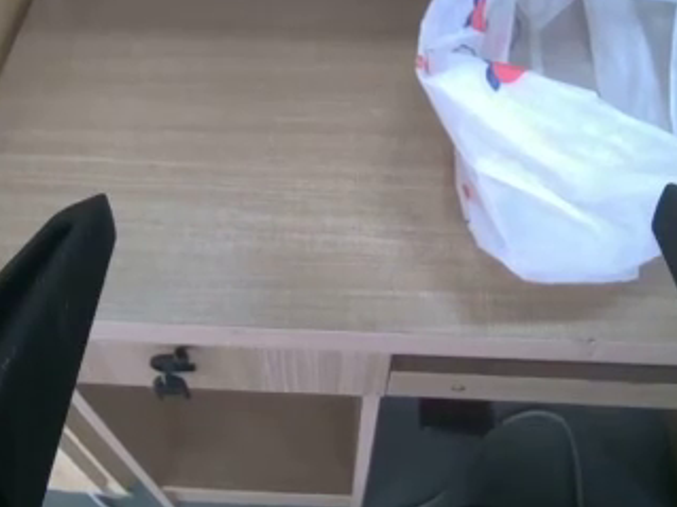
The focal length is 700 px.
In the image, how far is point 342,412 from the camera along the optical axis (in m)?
1.041

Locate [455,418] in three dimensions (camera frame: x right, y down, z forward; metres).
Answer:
(0.186, 0.270, 1.159)

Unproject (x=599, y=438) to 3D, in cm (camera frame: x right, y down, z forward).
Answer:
(41.1, 29.4, 114.2)

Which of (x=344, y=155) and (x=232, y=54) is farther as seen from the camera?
(x=232, y=54)

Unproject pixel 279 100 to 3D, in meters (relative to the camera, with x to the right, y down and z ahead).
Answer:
(-0.048, -0.118, 0.549)

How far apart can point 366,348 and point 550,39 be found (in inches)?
12.57

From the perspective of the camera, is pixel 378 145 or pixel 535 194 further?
pixel 378 145

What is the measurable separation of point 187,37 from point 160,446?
0.577m

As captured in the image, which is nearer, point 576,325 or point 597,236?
point 597,236

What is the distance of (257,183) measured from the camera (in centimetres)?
50.3

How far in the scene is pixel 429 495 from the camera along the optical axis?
1.088 m

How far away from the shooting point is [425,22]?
464 mm

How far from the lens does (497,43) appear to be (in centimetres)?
51.2

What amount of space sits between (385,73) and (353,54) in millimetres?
34

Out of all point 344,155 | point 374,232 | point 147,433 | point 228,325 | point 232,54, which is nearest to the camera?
point 228,325

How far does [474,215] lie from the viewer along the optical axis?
438mm

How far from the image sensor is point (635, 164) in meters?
0.400

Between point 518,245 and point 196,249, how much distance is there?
0.208 metres

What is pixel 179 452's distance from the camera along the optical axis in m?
0.993

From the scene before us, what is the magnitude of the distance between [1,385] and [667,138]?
0.380m

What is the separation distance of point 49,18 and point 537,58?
412 mm

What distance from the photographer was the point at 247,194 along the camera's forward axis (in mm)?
498

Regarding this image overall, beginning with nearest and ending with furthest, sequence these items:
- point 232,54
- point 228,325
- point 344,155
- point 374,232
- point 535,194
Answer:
point 535,194
point 228,325
point 374,232
point 344,155
point 232,54
